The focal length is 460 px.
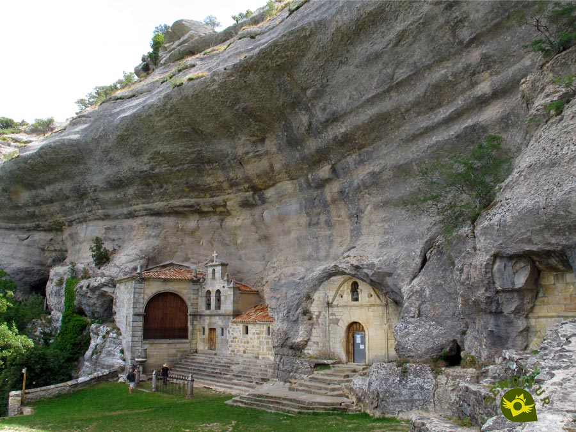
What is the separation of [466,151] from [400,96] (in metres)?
3.46

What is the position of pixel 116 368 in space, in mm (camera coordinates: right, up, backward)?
(-8861, -7887, -23469)

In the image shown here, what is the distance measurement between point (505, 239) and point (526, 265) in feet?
2.50

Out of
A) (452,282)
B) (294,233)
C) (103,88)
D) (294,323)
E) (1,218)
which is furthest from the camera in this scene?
(103,88)

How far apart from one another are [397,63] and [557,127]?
766 cm

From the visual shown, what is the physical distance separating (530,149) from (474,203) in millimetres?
2221

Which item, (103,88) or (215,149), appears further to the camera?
(103,88)

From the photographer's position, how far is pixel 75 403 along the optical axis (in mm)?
19125

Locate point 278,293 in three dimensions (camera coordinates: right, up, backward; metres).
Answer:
(-0.46, -3.62, -21.30)

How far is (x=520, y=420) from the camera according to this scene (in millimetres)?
5863

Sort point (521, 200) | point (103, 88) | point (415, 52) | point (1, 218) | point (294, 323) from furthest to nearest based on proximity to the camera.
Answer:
point (103, 88) > point (1, 218) > point (294, 323) > point (415, 52) > point (521, 200)

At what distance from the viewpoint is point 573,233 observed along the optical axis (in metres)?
9.15

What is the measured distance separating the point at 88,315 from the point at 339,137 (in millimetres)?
19524

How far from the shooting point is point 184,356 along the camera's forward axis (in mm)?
25281

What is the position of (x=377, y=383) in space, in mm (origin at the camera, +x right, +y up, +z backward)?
(2686, -5008, -13594)

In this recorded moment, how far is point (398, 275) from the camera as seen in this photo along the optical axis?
15719mm

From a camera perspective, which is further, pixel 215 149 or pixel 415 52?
pixel 215 149

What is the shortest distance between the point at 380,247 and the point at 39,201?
27.1 metres

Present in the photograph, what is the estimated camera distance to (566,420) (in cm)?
555

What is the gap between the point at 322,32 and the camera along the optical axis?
17656 millimetres

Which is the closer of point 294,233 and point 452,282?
point 452,282

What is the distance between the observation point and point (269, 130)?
2244cm

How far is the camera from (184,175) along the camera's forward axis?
2719cm
